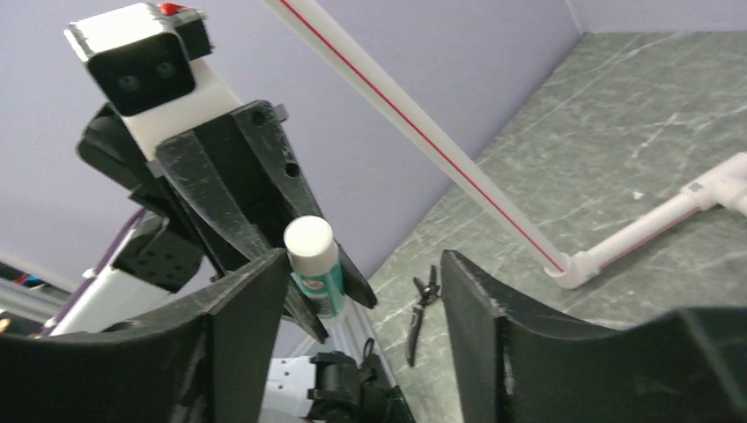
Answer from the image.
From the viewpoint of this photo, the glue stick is 5.6 in away.
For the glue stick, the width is 0.8 in.
